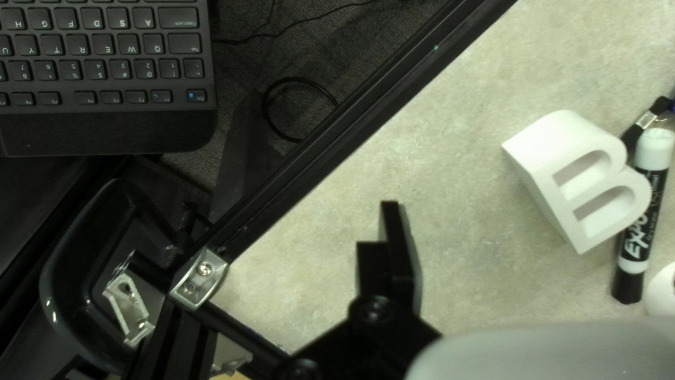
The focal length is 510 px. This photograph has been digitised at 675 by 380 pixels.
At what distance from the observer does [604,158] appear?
0.25 m

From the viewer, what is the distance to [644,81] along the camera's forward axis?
280 mm

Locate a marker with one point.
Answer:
[644, 224]

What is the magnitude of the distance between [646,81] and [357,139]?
0.16 meters

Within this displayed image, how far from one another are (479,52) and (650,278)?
0.683 feet

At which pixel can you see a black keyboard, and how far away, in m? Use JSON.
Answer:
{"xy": [47, 54], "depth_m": 0.407}

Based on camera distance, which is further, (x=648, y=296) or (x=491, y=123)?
(x=648, y=296)

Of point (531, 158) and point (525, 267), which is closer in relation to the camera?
point (531, 158)

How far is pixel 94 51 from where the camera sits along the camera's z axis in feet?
1.34

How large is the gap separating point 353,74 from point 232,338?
3.286 ft

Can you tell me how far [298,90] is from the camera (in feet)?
4.09

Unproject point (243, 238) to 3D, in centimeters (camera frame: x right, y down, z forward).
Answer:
(-5.7, 2.9, 30.4)

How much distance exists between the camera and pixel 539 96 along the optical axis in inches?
10.92

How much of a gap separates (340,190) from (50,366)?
485 mm

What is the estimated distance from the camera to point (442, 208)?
11.96 inches

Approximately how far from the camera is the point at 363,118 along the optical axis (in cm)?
27.8

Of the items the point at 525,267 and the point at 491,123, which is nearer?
the point at 491,123

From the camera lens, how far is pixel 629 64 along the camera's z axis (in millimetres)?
275

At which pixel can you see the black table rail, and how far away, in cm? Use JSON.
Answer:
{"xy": [406, 92], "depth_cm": 27.1}

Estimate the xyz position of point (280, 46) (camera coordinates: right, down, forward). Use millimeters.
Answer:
(-135, -338, 1202)
